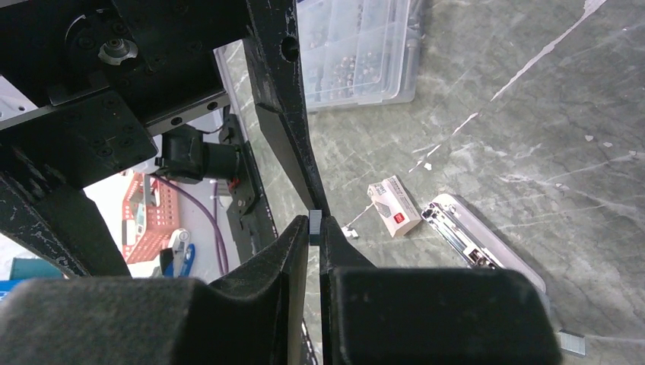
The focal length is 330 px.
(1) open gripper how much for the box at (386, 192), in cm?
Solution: 3.3 cm.
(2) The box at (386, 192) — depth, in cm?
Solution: 31.8 cm.
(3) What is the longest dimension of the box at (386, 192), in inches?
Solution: 2.1 in.
